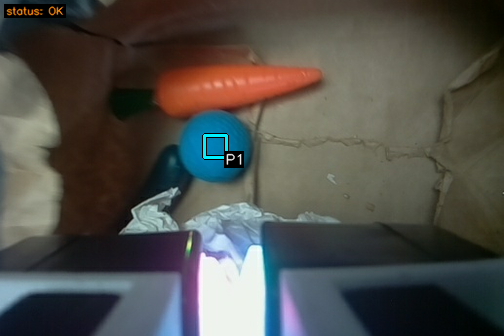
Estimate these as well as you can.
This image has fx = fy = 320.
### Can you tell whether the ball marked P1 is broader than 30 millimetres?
Yes.

